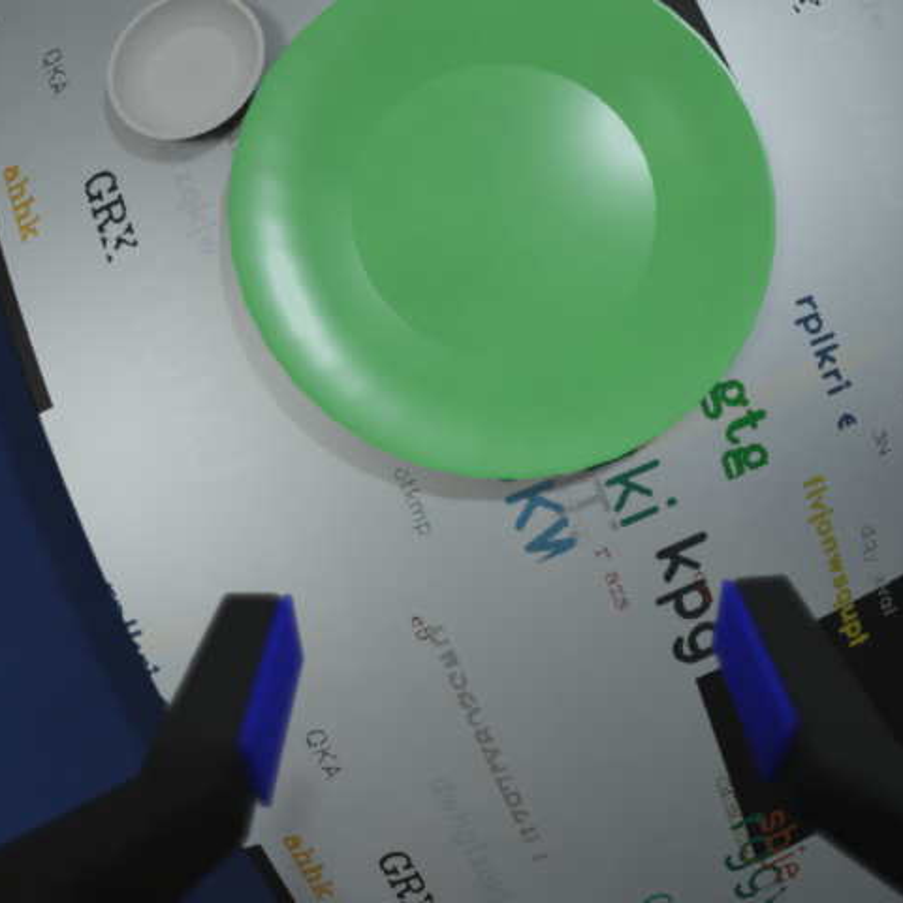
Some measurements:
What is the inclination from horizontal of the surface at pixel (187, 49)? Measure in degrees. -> 0°.
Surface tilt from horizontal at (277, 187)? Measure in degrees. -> 26°.
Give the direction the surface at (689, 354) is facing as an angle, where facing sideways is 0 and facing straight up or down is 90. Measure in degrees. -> 64°.
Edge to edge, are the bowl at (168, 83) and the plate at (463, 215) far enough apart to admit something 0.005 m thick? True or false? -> True.
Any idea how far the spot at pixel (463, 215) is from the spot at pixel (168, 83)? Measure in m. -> 0.157 m.
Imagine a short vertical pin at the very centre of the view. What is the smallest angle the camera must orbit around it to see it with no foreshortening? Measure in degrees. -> 86°.
